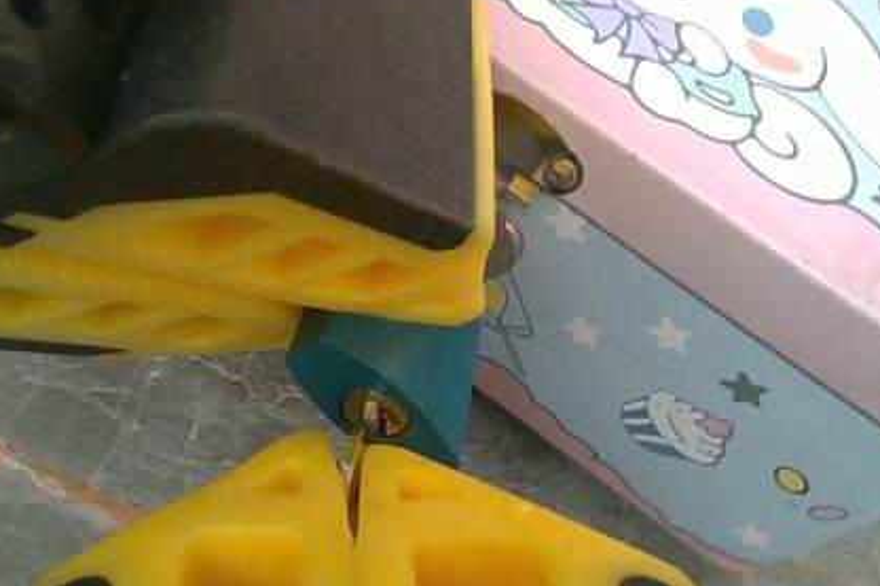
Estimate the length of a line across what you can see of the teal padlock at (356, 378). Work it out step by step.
Actual span ≈ 2.2 cm
Opposite edges: (288, 369), (471, 395)
Span in pixels = √((471 - 288)² + (395 - 369)²) = 185 px
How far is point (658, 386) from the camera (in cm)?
13.7
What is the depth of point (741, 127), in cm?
12.0
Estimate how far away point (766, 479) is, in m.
0.136
